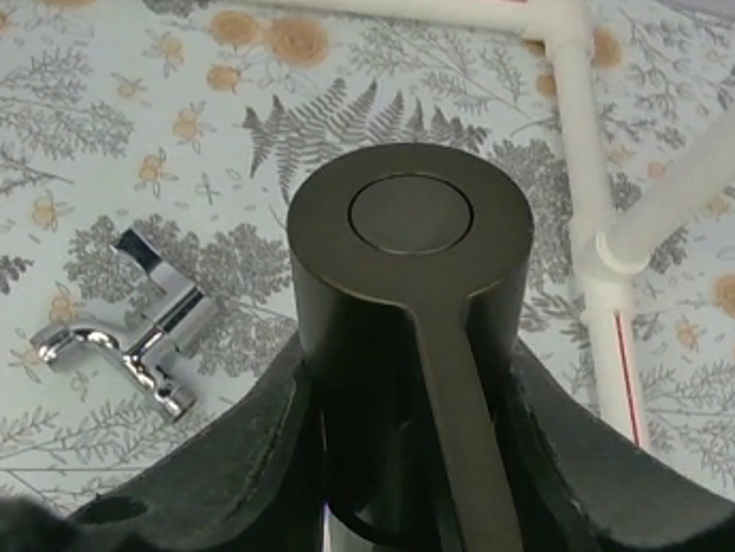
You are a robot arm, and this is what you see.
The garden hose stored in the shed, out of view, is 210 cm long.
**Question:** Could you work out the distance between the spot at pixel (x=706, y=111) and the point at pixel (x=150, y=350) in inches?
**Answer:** 16.4 inches

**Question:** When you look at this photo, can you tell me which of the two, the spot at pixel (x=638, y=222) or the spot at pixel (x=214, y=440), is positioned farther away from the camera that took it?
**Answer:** The spot at pixel (x=638, y=222)

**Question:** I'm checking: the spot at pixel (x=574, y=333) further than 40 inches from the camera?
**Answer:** Nope

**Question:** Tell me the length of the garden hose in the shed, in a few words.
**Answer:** 210 cm long

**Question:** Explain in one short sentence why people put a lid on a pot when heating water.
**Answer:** A lid traps heat, so the water boils sooner.

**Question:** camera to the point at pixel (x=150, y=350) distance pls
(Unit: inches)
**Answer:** 16.9 inches

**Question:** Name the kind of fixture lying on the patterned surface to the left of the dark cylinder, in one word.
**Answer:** Faucet

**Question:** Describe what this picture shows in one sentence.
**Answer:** A dark gripper with a rounded cylindrical part reaches over a surface printed with plants and orange flowers, with a shiny chrome tap on the left and joined white pipes on the right.

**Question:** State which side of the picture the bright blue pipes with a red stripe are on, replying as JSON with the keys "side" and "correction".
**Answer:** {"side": "right", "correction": "The pipes are white, not bright blue."}

